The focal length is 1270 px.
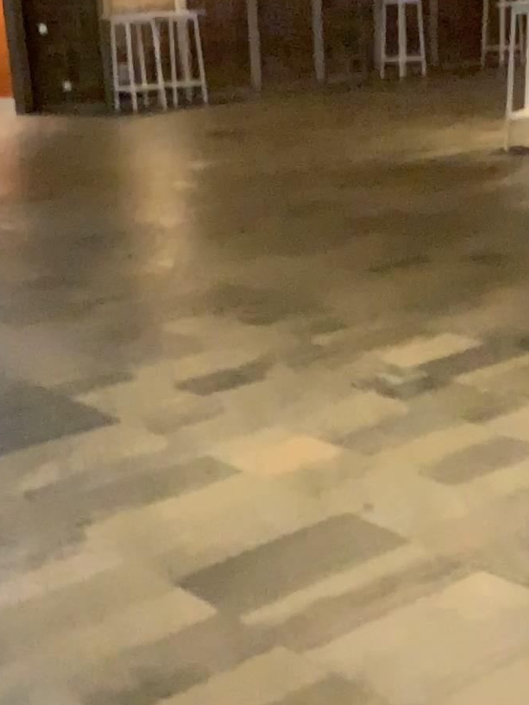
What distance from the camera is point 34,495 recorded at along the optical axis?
3.76 metres

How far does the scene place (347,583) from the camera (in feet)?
10.2

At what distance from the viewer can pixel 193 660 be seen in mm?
2792

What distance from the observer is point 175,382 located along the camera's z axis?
4.67 meters

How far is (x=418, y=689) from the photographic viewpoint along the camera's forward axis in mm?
2623

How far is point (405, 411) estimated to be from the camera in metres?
4.25

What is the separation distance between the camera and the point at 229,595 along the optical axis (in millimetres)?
3075

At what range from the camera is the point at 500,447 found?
3918mm
